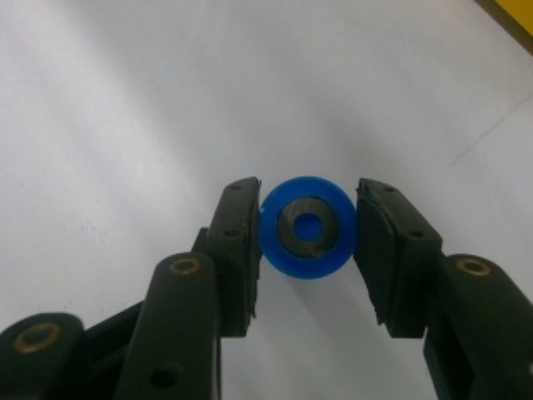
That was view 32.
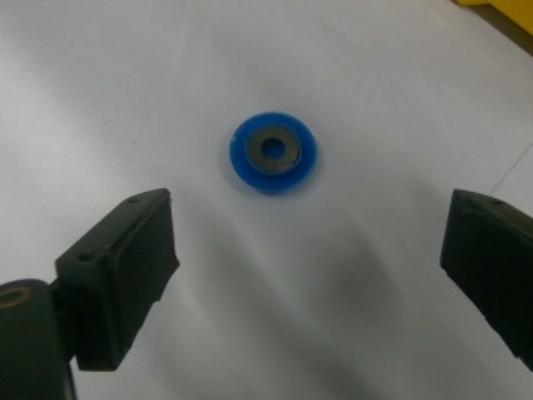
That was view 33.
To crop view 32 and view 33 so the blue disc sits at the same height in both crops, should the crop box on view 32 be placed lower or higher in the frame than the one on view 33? lower
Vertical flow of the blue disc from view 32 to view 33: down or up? up
